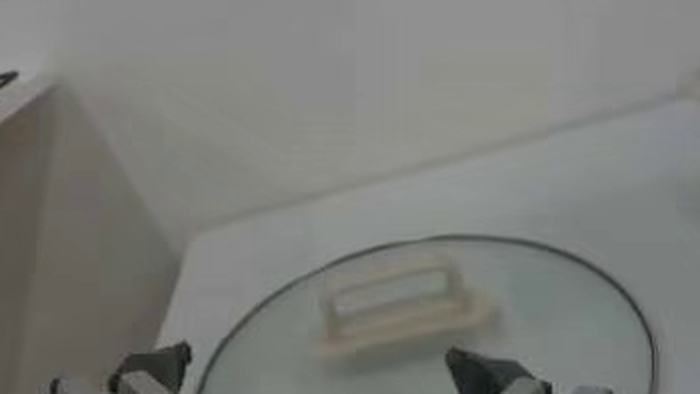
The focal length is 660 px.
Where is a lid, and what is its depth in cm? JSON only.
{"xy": [335, 351], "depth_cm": 39.5}
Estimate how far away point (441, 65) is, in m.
0.631
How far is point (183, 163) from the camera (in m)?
0.672
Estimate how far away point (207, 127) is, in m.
0.657
